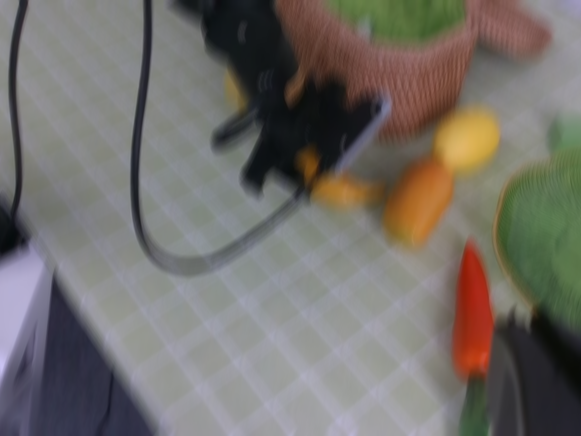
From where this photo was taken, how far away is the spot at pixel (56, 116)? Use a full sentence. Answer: Along the camera's viewing axis, the spot at pixel (56, 116) is 0.702 metres out.
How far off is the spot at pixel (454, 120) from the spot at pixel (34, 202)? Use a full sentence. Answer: The spot at pixel (454, 120) lies at a distance from the spot at pixel (34, 202) of about 0.469 metres.
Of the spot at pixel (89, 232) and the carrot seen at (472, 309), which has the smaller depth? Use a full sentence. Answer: Measured from the camera, the closer of the spot at pixel (89, 232) and the carrot seen at (472, 309) is the carrot seen at (472, 309).
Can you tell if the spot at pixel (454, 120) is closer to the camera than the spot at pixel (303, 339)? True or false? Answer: False
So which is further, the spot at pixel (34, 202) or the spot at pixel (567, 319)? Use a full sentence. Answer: Of the spot at pixel (34, 202) and the spot at pixel (567, 319), the one with the larger depth is the spot at pixel (34, 202).
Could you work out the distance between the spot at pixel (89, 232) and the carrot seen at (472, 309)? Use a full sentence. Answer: The actual distance between the spot at pixel (89, 232) and the carrot seen at (472, 309) is close to 0.395 metres.
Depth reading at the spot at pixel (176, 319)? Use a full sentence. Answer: The estimated depth of the spot at pixel (176, 319) from the camera is 0.521 metres.
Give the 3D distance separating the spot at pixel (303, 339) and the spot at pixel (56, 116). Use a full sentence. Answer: A straight line from the spot at pixel (303, 339) to the spot at pixel (56, 116) would be 0.433 metres long.
